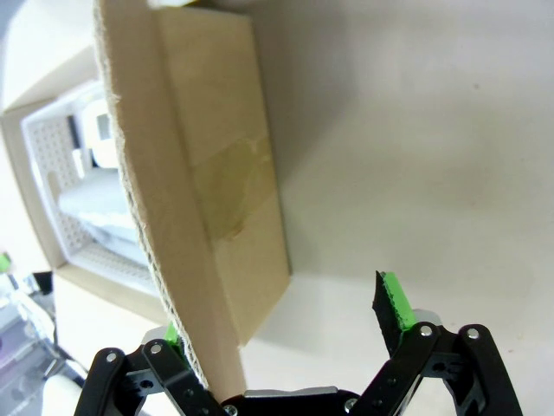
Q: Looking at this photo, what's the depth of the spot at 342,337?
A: 295 mm.
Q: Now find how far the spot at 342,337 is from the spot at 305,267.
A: 86 mm.
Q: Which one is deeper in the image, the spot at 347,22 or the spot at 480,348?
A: The spot at 347,22.
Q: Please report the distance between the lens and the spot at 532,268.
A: 186 mm.
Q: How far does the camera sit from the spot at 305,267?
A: 281 mm.
